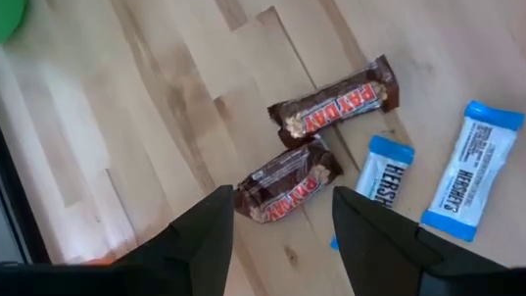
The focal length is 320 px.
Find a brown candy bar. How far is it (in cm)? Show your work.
Location: (284, 183)
Opposite edges: (242, 213), (328, 150)
Span in pixels = sqrt((328 - 242)**2 + (213 - 150)**2) = 107 px
Real span ~ 8.8 cm
Depth = focal length * real span / span in pixels = 320 * 8.8 / 107 = 26.3 cm
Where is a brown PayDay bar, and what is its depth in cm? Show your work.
Location: (364, 92)
Opposite edges: (279, 131), (395, 78)
Span in pixels = sqrt((395 - 279)**2 + (131 - 78)**2) = 128 px
Real span ~ 9.3 cm
Depth = focal length * real span / span in pixels = 320 * 9.3 / 128 = 23.2 cm
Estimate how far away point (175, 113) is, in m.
0.30
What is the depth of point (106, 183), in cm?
33.8
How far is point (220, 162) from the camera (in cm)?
29.1
